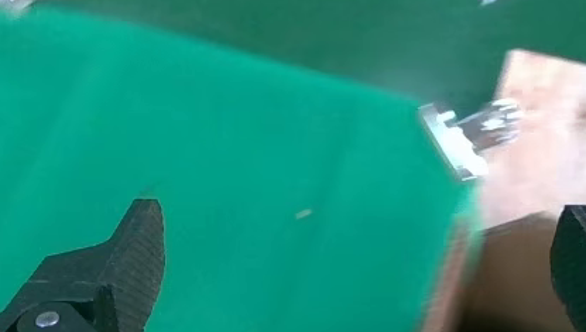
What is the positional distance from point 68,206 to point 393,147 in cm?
28.7

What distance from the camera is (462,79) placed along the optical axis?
1.697 feet

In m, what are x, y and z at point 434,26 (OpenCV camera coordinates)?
(0.124, -0.122, 0.539)

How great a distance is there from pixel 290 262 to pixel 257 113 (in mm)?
134

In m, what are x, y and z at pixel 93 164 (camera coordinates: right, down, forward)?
(-0.177, -0.001, 0.558)

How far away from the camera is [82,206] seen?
1.786 feet

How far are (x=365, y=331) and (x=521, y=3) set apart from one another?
31.0 centimetres

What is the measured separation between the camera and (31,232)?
0.549 metres

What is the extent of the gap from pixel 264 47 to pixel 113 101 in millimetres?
148

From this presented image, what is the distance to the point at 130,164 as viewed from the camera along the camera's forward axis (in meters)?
0.547

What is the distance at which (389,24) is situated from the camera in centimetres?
55.0

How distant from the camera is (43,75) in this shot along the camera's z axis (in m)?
0.612

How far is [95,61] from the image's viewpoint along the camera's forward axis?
603 mm

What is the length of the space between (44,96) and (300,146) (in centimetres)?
26.5

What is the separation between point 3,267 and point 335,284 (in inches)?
11.75

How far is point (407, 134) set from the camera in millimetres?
494

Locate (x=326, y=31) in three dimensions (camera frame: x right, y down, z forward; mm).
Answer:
(31, -122, 563)

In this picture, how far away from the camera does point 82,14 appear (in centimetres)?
63.0
